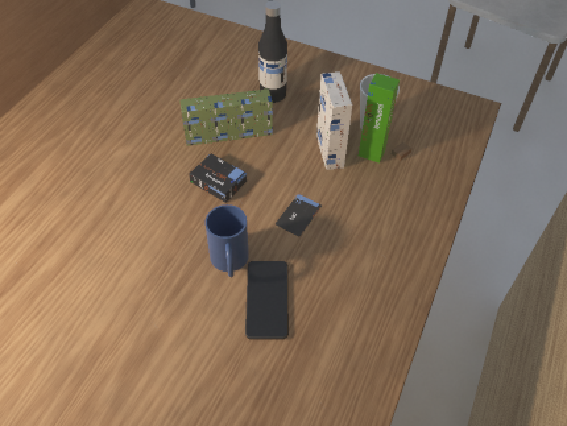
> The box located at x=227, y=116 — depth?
121.1 cm.
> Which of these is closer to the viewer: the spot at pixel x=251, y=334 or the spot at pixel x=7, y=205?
The spot at pixel x=251, y=334.
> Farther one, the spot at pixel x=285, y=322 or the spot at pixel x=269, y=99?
The spot at pixel x=269, y=99.
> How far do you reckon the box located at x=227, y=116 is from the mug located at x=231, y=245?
32.1 cm.
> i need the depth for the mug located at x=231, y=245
100.9 cm.
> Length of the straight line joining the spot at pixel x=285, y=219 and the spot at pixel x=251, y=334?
24.2 cm.
